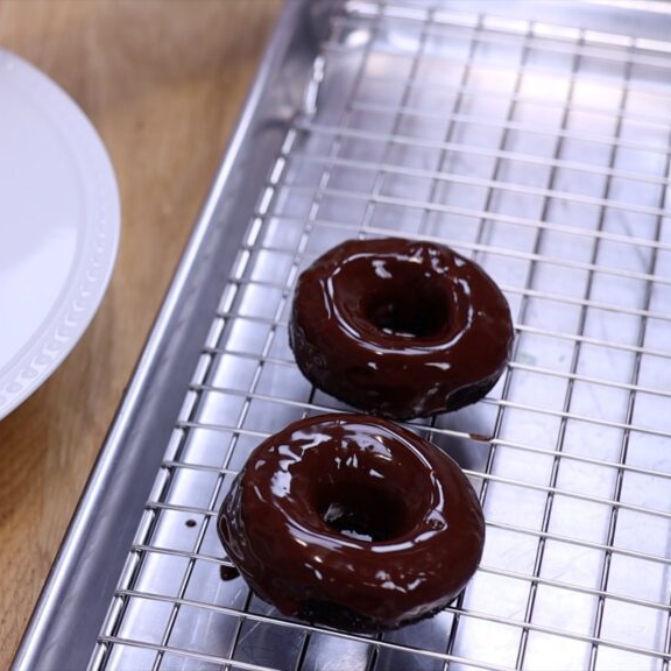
Query: Of pixel (56,254) and pixel (277,135), is the latter farther from the camera? Write 1 for yes and 0 for no.
Result: 1
Query: Checking: how far is the glazed chocolate donut seen at (353,524) from my camera right now? A rough figure will do.
Result: 59 cm.
Query: Depth to pixel (386,273), please. A rough figure will do.
Result: 63 cm.
Query: How much distance lies between the glazed chocolate donut seen at (353,524) and pixel (386,273), point to point? A rough figure will do.
Result: 9 cm.
Query: Compute the depth of pixel (68,312) in camera coordinates. A rough figure will do.
Result: 62 cm.
Query: What is the distance between pixel (277,135) and pixel (68,312), measured point to point? A rough figure will do.
Result: 16 cm.
